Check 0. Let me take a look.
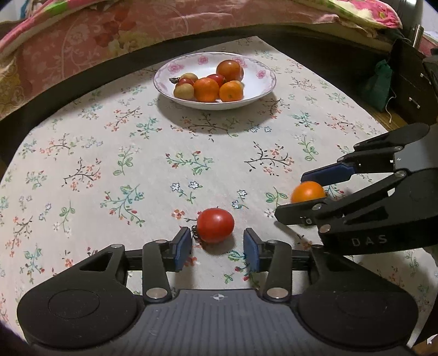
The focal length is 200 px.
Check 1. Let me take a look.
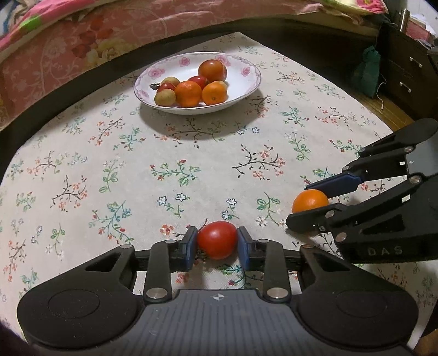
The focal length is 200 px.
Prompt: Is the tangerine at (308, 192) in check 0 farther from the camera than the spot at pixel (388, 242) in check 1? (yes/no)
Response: Yes

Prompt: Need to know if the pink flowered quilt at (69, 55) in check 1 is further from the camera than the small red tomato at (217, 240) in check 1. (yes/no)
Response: Yes

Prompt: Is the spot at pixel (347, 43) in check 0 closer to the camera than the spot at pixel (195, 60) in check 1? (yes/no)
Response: No

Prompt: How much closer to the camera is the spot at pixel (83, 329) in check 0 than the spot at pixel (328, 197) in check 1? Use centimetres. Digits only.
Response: 13.1

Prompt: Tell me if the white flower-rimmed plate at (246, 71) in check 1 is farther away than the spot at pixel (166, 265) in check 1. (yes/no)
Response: Yes

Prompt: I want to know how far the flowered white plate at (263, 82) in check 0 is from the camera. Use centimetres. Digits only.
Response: 28.5

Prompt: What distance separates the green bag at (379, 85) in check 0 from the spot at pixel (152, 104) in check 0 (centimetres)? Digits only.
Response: 119.6

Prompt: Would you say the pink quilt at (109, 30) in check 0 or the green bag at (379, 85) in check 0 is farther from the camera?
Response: green bag

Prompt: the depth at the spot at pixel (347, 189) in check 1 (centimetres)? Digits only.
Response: 14.8

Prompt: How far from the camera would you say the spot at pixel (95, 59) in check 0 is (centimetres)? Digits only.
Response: 26.0

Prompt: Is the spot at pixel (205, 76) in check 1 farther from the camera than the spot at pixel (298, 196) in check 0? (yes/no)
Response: Yes

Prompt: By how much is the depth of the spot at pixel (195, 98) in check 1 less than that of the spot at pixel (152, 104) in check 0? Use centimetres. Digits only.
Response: 3.8

